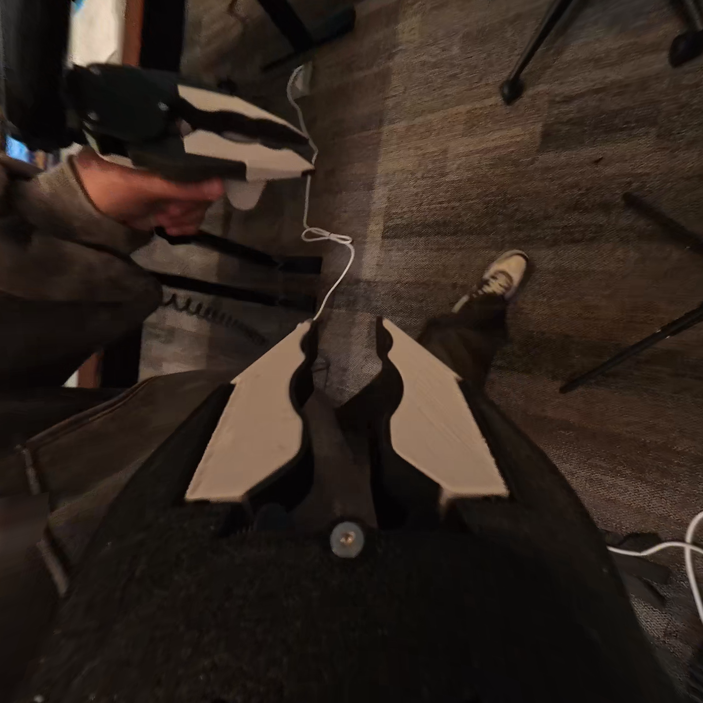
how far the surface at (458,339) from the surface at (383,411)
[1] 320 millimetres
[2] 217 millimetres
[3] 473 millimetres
[1] 320 millimetres

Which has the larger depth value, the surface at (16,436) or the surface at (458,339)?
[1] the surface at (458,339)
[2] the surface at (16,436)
[1] the surface at (458,339)

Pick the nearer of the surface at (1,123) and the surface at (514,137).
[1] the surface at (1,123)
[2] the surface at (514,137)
[2] the surface at (514,137)

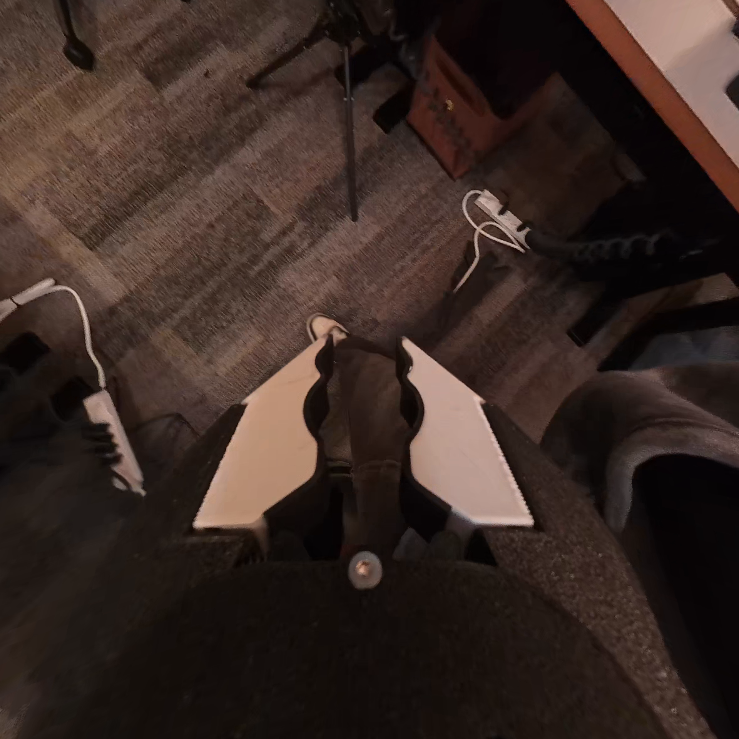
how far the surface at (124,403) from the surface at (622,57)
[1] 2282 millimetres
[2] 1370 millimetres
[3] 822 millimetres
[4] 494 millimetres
[2] 1370 millimetres

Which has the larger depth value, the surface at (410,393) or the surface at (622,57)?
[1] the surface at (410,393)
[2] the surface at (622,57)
[2] the surface at (622,57)

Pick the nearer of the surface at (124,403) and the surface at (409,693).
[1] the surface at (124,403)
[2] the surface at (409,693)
[2] the surface at (409,693)

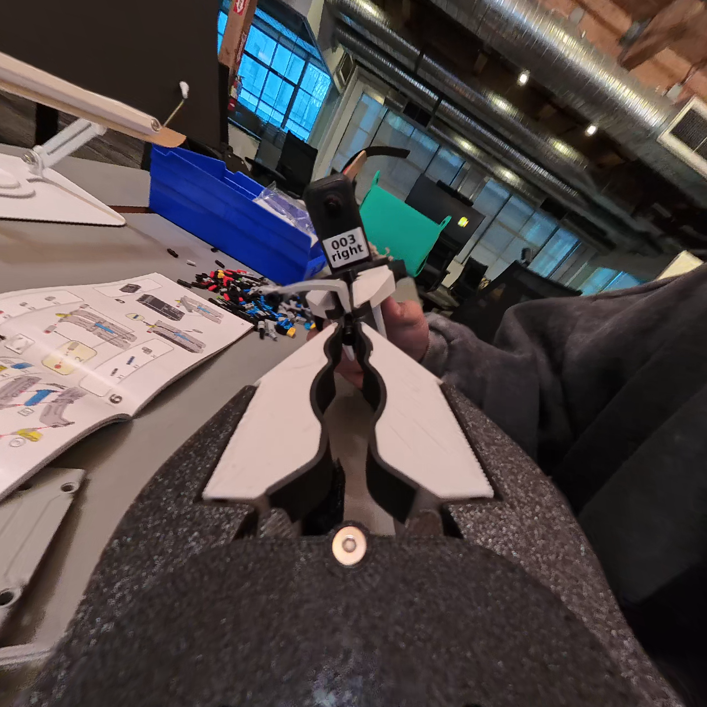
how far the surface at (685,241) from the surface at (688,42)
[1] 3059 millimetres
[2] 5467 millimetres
[1] 3059 millimetres

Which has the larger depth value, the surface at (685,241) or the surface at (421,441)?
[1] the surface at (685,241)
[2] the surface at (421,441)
[1] the surface at (685,241)

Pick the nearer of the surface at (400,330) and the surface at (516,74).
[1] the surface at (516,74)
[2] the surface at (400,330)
[2] the surface at (400,330)

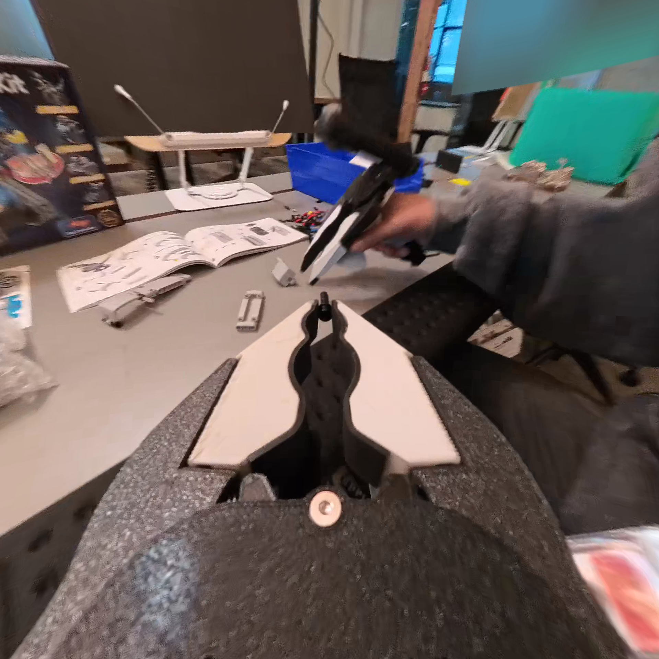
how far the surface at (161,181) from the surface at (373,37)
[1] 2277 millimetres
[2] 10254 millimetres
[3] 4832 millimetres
[3] 4832 millimetres

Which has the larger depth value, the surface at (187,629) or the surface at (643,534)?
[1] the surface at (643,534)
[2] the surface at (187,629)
[1] the surface at (643,534)

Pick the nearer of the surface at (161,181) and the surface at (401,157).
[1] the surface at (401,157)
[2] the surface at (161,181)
[1] the surface at (401,157)

